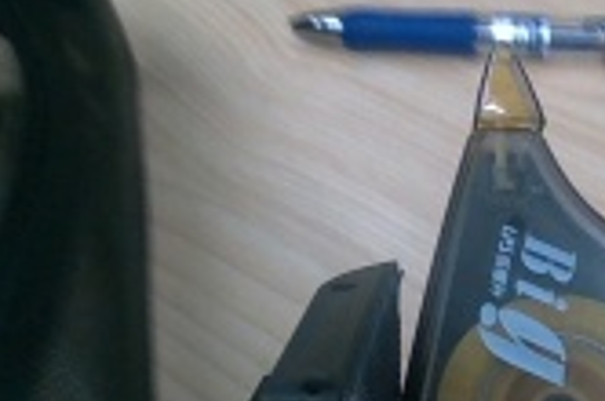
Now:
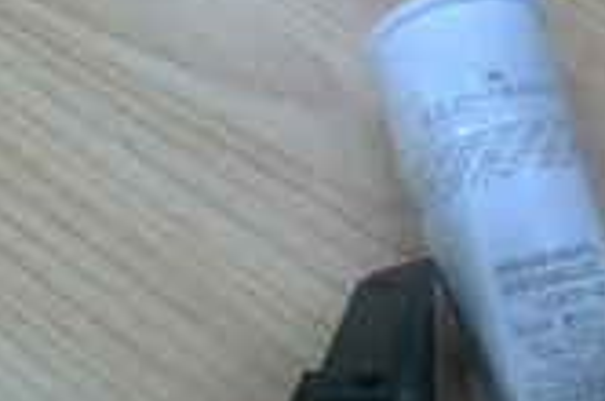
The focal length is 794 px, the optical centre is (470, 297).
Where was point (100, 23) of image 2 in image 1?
out of view
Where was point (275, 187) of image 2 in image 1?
out of view
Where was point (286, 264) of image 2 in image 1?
out of view
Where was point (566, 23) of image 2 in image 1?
out of view
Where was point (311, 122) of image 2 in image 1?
out of view
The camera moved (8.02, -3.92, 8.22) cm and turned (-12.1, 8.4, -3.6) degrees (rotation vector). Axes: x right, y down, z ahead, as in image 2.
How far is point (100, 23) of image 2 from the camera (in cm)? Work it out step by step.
In image 1: out of view, so can't triangulate
Estimated depth ≈ 12.0 cm
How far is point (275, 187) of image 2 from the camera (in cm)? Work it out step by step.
In image 1: out of view, so can't triangulate
Estimated depth ≈ 11.7 cm
